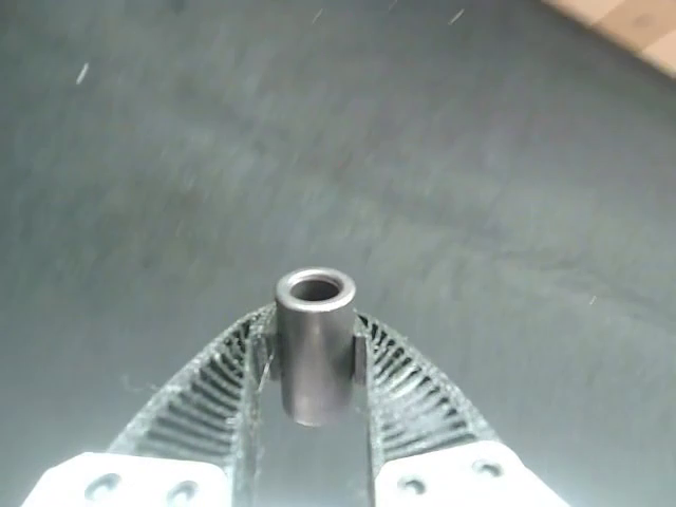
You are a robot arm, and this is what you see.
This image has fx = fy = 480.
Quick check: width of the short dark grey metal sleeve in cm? Around 2 centimeters.
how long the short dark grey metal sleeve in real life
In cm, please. Around 4 centimeters.
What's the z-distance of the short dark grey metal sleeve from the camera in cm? Around 12 centimeters.
